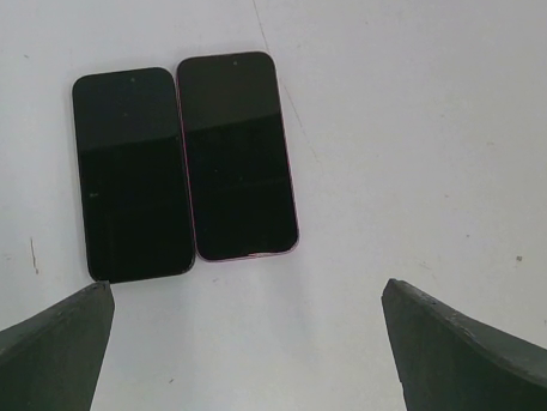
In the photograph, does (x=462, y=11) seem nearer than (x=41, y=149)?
No

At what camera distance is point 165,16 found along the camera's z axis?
36.4 centimetres

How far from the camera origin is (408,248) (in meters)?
0.337

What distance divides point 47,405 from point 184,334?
21.3 centimetres

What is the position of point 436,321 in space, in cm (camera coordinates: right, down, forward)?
(3.8, 2.7, 10.9)

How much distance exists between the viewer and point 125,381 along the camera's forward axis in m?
0.297

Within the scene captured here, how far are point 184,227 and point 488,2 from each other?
30.4cm

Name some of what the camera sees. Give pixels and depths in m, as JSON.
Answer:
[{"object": "black handset", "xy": [132, 174], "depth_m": 0.327}, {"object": "pink-edged handset", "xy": [238, 157], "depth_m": 0.338}]

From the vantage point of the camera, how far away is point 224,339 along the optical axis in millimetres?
310

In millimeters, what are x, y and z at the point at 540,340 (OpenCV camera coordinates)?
(188, 95, 330)

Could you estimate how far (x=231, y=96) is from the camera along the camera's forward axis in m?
0.348

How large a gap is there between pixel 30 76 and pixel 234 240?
195 mm

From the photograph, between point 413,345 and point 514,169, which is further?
point 514,169

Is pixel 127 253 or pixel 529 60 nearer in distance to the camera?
pixel 127 253

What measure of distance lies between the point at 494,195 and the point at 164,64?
265 millimetres

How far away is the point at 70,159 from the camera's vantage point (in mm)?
330

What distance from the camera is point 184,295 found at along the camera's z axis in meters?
0.314

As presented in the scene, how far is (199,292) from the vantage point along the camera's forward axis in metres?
0.316
